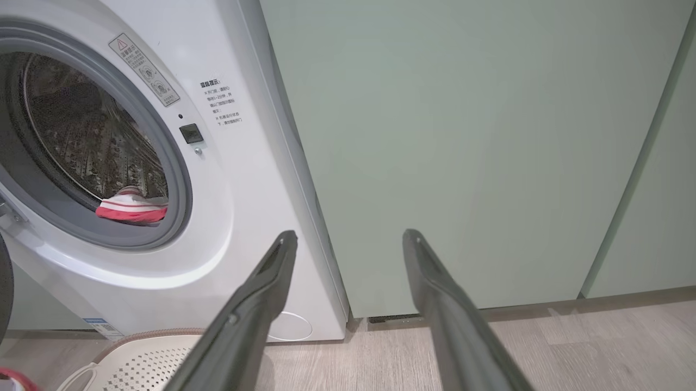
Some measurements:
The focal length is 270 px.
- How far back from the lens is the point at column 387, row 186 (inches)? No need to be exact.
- That's 14 inches.
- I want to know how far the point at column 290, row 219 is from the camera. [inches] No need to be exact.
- It's about 15 inches away.
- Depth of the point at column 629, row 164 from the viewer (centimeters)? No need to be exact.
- Its depth is about 33 centimeters.
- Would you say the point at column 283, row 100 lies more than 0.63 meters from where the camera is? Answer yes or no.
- No
